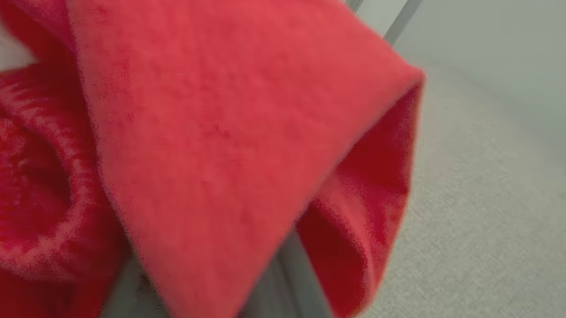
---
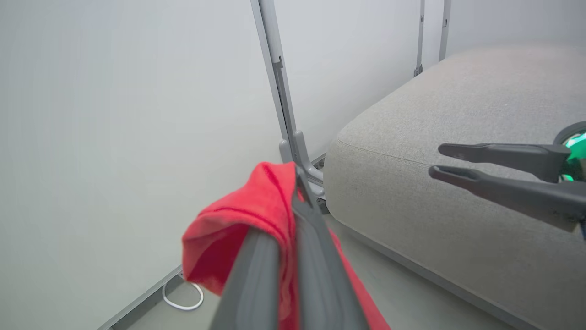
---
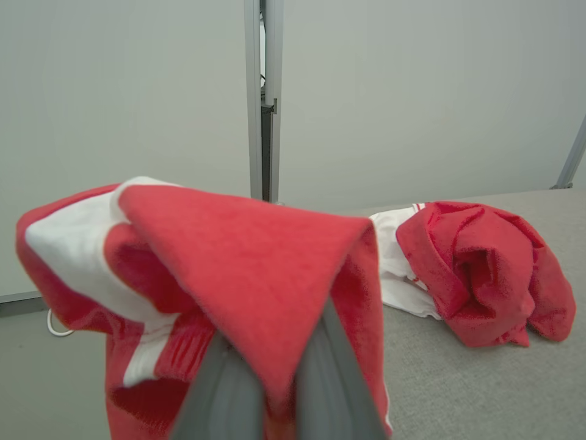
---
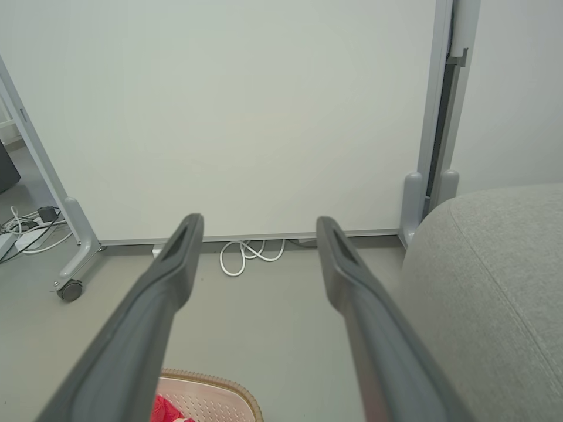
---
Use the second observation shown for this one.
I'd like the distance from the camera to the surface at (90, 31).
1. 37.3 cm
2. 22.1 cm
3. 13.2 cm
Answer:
1
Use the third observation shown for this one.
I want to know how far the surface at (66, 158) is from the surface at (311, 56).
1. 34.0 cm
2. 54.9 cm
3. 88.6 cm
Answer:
2
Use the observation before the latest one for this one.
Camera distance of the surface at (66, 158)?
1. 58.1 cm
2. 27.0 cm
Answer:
1
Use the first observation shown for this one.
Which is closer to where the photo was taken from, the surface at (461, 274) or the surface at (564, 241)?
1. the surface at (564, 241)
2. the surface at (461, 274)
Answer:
2
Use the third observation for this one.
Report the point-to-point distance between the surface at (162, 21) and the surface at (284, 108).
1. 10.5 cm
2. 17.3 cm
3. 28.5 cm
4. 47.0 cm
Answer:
3
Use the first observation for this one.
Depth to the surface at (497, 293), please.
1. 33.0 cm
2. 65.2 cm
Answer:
1
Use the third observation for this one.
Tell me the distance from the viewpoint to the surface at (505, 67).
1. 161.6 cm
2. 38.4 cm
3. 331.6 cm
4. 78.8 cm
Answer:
4
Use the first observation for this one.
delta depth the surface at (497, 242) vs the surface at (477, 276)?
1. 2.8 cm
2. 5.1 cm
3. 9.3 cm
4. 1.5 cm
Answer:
2
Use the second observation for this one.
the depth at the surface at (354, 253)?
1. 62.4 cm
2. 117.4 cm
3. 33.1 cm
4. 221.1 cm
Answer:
1
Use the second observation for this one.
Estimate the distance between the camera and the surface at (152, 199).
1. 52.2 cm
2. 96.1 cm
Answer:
1
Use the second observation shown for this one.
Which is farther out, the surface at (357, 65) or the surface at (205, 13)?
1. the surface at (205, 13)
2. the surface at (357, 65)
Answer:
2
